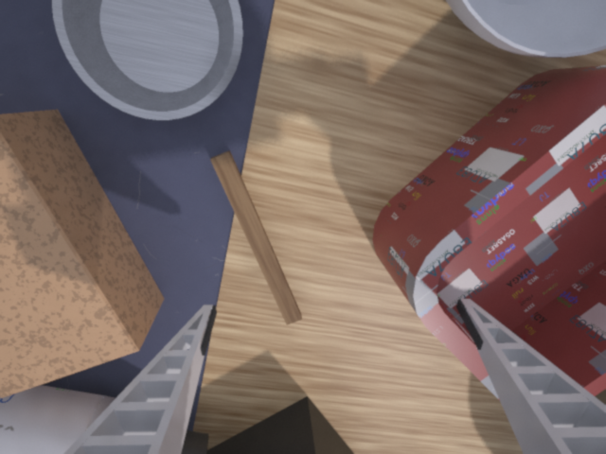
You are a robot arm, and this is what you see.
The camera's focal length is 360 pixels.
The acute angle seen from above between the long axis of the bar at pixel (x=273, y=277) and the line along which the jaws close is 72 deg.
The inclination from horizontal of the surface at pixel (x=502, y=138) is 90 deg.
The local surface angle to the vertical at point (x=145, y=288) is 0 deg.
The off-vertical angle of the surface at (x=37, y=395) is 13 deg.
